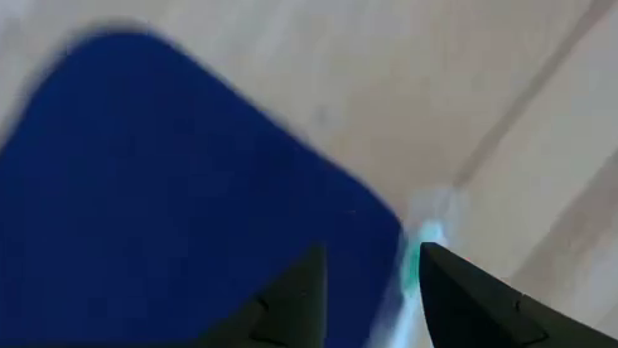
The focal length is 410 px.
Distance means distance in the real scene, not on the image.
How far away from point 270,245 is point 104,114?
93 mm

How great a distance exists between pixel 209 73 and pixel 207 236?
0.234 feet

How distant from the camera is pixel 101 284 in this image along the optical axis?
195mm

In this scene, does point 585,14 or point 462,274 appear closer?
point 462,274

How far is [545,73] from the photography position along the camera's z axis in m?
0.162

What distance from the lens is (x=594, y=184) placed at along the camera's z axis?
166 millimetres

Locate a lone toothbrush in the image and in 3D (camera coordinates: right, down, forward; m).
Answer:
[404,318], at (0.044, 0.066, 0.182)

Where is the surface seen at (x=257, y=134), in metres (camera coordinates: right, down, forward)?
(-0.022, -0.017, 0.178)

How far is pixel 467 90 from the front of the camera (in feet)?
0.546

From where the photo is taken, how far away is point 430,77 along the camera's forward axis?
16.8cm

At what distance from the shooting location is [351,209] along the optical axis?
0.178m

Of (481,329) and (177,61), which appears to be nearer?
(481,329)

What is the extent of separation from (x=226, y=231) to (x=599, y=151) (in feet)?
0.539

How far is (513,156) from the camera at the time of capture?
0.552ft

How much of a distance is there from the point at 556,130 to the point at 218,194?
14.7cm

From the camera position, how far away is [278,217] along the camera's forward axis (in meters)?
0.181

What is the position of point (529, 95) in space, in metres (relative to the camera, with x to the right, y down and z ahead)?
(0.091, -0.033, 0.164)

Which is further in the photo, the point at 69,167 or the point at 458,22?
the point at 69,167
